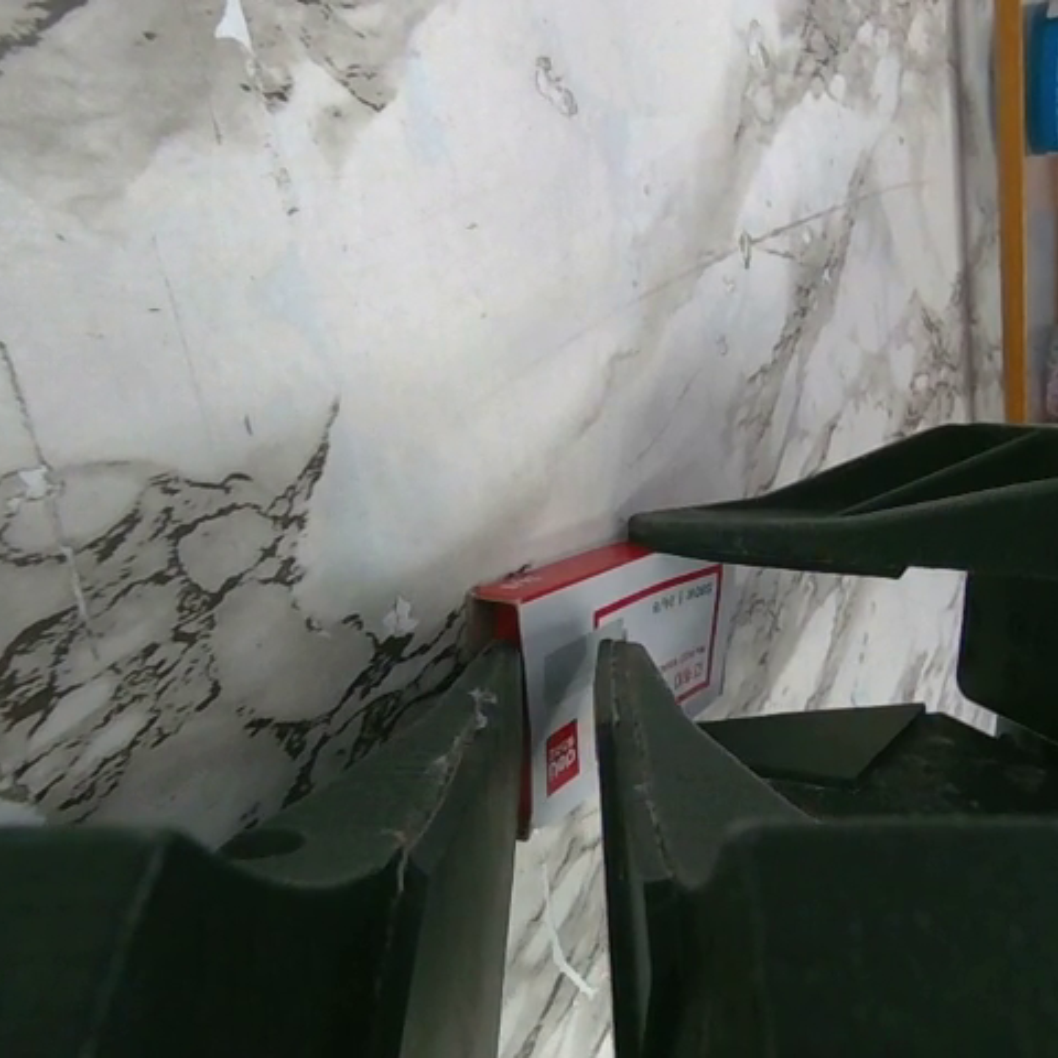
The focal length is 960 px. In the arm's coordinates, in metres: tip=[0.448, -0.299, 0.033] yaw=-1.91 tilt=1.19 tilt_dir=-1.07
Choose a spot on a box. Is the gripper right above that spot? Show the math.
Box: at (627, 594)
Going straight down, the gripper lands at: (553, 659)
Error right in the picture ≈ 0.021 m
Error up in the picture ≈ 0.007 m
Picture right, in the arm's axes = (cos(yaw), sin(yaw)) = (cos(-1.91), sin(-1.91)) = (-0.333, -0.943)
Picture up, in the arm's axes = (-sin(yaw), cos(yaw)) = (0.943, -0.333)
Move = error right × picture right + error up × picture up = 0.021 × (-0.333, -0.943) + 0.007 × (0.943, -0.333) = (0.000, -0.022) m
Goal = tip + move = (0.448, -0.299) + (0.000, -0.022) = (0.448, -0.321) m
Distance to move = √(0.000² + (-0.022)²) = 0.022 m
Lined up (within 0.02 m)? 0.022 ≥ 0.02, so no
